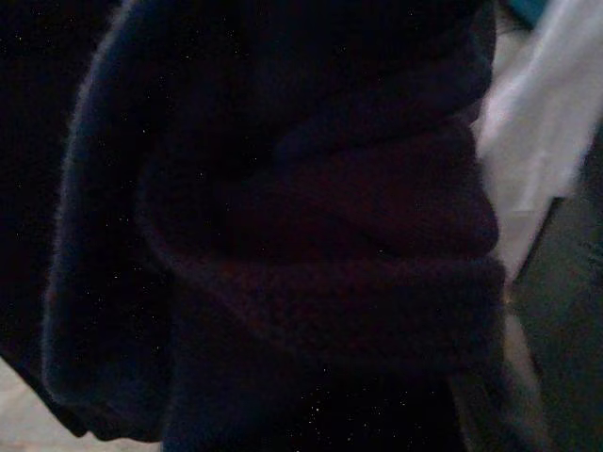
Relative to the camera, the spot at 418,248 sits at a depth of 6.0 centimeters.
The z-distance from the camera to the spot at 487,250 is 6.6 centimeters.
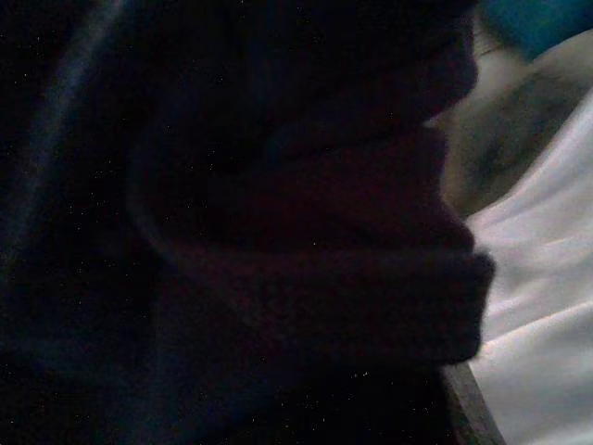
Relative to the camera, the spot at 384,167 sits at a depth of 5.9 centimeters.
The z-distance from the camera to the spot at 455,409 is 6.0 centimeters.
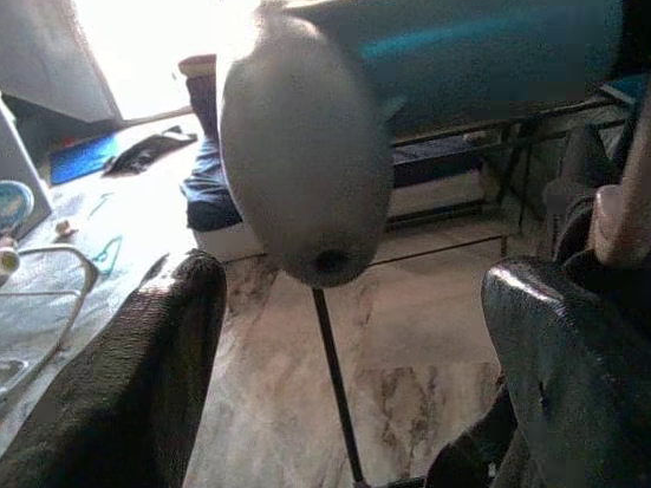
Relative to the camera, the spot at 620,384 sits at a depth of 5.8 centimeters.
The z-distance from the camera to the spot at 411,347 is 94.0 centimeters.
